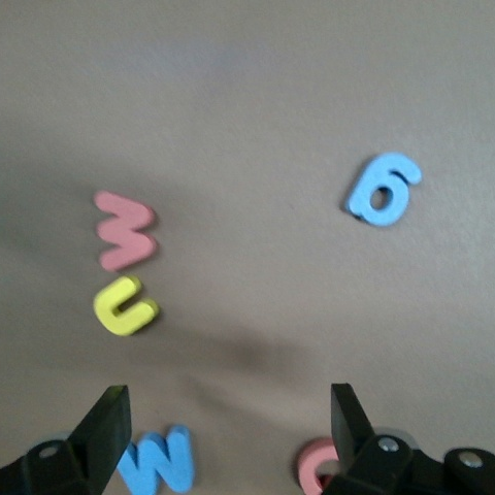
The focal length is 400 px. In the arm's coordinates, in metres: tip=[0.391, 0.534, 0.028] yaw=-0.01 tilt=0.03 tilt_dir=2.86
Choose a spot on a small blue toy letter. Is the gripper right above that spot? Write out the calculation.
Small blue toy letter: pixel (157, 459)
Spot straight below the gripper: (236, 363)
Gap right in the image ~ -0.040 m
Gap up in the image ~ -0.046 m
Image right, in the arm's axes = (cos(yaw), sin(yaw)) = (cos(-0.01), sin(-0.01)) = (1.000, -0.010)
Image up, in the arm's axes = (-sin(yaw), cos(yaw)) = (0.010, 1.000)
Move = gap right * image right + gap up * image up = -0.040 * (1.000, -0.010) + (-0.046) * (0.010, 1.000) = (-0.040, -0.046) m
Target = tip + move = (0.391, 0.534) + (-0.040, -0.046) = (0.351, 0.488) m
Length of the move = sqrt((-0.040)**2 + (-0.046)**2) = 0.061 m
Lined up (within 0.02 m)? 0.061 >= 0.02, so no
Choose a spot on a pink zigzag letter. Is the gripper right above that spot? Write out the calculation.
Pink zigzag letter: pixel (132, 213)
Spot straight below the gripper: (236, 363)
Gap right in the image ~ -0.045 m
Gap up in the image ~ 0.075 m
Image right, in the arm's axes = (cos(yaw), sin(yaw)) = (cos(-0.01), sin(-0.01)) = (1.000, -0.010)
Image up, in the arm's axes = (-sin(yaw), cos(yaw)) = (0.010, 1.000)
Move = gap right * image right + gap up * image up = -0.045 * (1.000, -0.010) + 0.075 * (0.010, 1.000) = (-0.044, 0.075) m
Target = tip + move = (0.391, 0.534) + (-0.044, 0.075) = (0.347, 0.609) m
Length of the move = sqrt((-0.044)**2 + 0.075**2) = 0.087 m
Lined up (within 0.02 m)? 0.087 >= 0.02, so no
